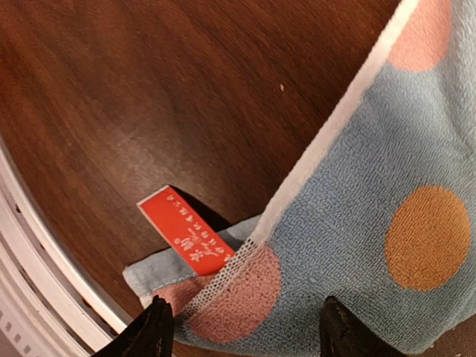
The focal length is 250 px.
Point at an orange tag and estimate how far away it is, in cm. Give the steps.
Position in the image: (201, 247)
Edges: (150, 195), (220, 267)
Size in pixels = √((220 − 150)² + (267 − 195)²) = 100 px
Real size ≈ 3.9 cm
Distance from the camera = focal length × real size / size in pixels = 250 × 3.9 / 100 = 9.8 cm
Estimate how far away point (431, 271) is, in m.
0.09
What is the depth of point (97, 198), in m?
0.10
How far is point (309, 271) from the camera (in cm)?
9.0
